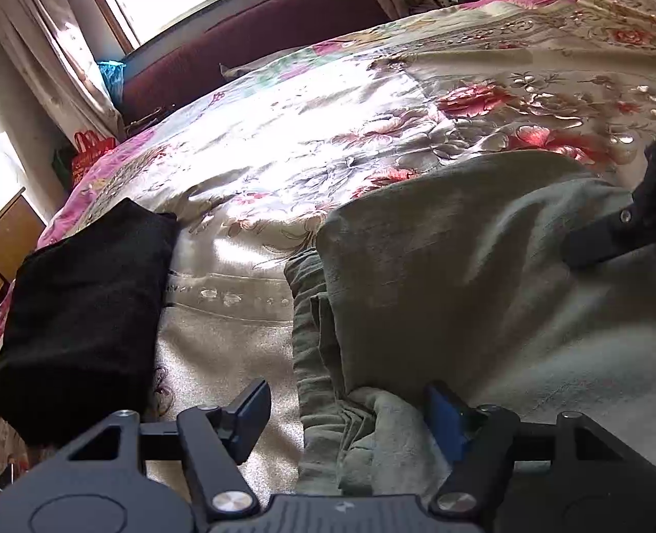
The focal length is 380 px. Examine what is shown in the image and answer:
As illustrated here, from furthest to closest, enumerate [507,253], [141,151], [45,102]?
[45,102] → [141,151] → [507,253]

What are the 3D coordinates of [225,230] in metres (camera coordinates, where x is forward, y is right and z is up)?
(0.323, -0.089, 0.032)

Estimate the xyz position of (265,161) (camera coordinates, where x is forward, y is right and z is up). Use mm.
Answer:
(436, -74, 124)

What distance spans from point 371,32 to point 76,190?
1006 millimetres

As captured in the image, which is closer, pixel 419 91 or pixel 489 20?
pixel 419 91

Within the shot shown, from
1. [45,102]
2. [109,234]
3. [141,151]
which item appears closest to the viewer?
[109,234]

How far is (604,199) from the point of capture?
0.499 feet

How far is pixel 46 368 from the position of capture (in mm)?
208

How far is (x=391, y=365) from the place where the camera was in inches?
5.90

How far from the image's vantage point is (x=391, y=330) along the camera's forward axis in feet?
0.507

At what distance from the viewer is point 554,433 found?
7.4cm

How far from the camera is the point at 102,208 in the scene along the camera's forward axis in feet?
2.182

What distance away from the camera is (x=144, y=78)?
1.871 meters

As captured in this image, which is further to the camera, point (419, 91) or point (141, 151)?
point (141, 151)

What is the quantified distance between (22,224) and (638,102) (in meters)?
1.728

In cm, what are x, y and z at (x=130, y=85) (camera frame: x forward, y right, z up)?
(188.5, -118.3, 110.6)

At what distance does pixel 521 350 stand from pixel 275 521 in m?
0.125

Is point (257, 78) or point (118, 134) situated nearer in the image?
point (257, 78)

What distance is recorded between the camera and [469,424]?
3.53 inches

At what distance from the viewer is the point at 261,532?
4.9 cm

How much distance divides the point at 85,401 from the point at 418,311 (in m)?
0.225

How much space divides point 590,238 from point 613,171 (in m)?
0.141
